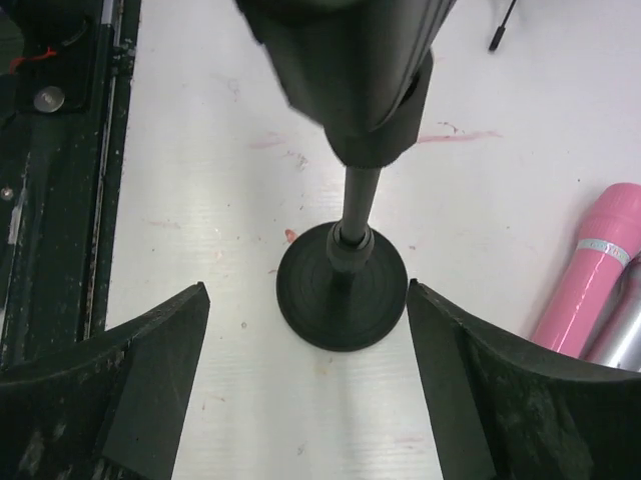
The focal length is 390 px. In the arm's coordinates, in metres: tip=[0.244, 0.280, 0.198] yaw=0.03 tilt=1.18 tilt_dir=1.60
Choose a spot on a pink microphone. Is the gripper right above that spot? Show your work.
Pink microphone: pixel (611, 227)
Spot straight below the gripper: (311, 333)
Error right in the image ≈ 0.239 m
Error up in the image ≈ 0.078 m
Image right, in the arm's axes = (cos(yaw), sin(yaw)) = (cos(0.03), sin(0.03)) = (1.000, 0.030)
Image up, in the arm's axes = (-sin(yaw), cos(yaw)) = (-0.030, 1.000)
Move = error right * image right + error up * image up = 0.239 * (1.000, 0.030) + 0.078 * (-0.030, 1.000) = (0.237, 0.085) m
Goal = tip + move = (0.244, 0.280) + (0.237, 0.085) = (0.481, 0.365) m
Length of the move = sqrt(0.237^2 + 0.085^2) = 0.252 m
Lined up (within 0.02 m)? 0.252 >= 0.02, so no
